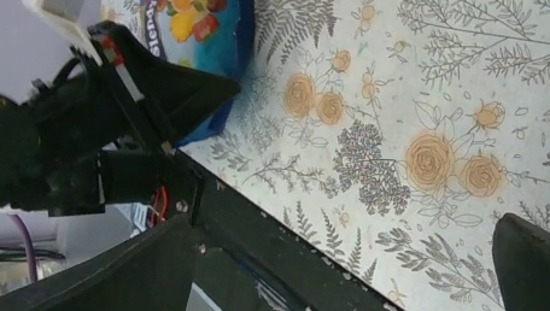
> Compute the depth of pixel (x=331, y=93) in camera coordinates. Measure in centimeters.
~42.9 centimeters.
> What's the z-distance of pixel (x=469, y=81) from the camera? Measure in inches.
~12.9 inches.
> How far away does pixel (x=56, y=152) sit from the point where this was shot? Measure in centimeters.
~38.9 centimeters.
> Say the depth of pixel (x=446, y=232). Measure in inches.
~13.5 inches.
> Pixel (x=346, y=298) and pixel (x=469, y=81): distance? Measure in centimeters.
~19.6 centimeters.
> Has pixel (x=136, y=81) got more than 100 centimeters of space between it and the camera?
No.
